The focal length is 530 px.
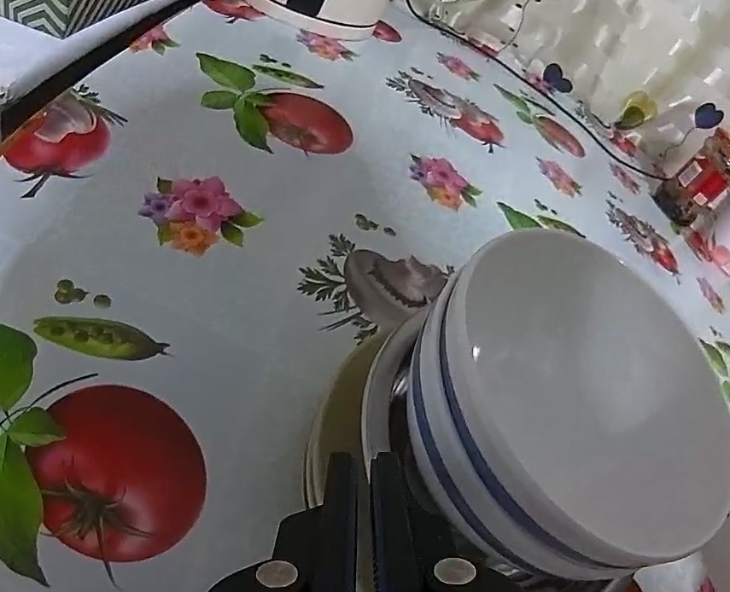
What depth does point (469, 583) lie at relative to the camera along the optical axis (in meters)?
0.071

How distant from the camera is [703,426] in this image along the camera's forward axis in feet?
0.455

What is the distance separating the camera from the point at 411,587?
7.3 cm

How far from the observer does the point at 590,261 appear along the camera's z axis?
166mm

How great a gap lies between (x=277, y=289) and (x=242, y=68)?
19.7 cm

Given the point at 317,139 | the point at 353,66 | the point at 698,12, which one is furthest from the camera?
the point at 698,12

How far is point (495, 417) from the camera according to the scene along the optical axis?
0.110 m

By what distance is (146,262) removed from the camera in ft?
0.729

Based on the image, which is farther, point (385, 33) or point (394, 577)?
point (385, 33)

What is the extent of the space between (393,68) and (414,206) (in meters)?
0.196

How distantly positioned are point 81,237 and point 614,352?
220 mm

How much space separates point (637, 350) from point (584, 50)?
58.7cm

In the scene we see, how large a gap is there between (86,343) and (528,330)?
0.163 m

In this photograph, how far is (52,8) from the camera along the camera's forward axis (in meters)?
0.274

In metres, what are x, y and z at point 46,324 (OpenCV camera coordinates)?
(-0.128, 0.009, 0.183)

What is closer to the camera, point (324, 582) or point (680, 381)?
point (324, 582)

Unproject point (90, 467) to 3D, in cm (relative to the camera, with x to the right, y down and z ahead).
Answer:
(-9.8, 5.9, 16.1)

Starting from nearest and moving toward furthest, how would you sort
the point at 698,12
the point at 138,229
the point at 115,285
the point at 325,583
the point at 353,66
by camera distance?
1. the point at 325,583
2. the point at 115,285
3. the point at 138,229
4. the point at 353,66
5. the point at 698,12

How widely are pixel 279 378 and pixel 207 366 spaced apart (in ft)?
0.103

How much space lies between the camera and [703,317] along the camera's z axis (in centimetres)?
46.5

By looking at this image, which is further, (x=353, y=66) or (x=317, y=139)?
(x=353, y=66)

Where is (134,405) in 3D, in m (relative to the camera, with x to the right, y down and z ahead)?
(-0.087, 0.041, 0.183)

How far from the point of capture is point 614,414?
0.428ft
